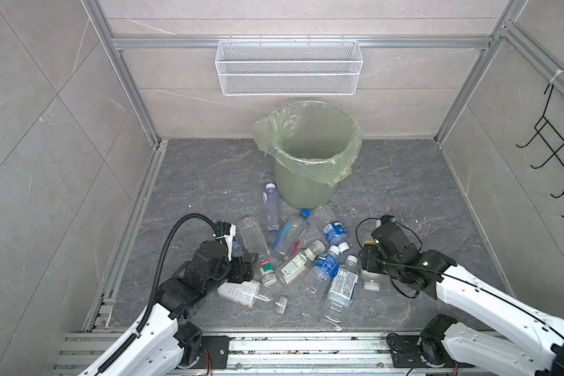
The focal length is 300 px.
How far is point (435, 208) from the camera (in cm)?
102.6
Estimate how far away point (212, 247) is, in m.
0.633
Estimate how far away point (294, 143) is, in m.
1.053
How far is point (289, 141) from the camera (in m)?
1.021
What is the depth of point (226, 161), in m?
1.158
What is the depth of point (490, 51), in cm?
94.1
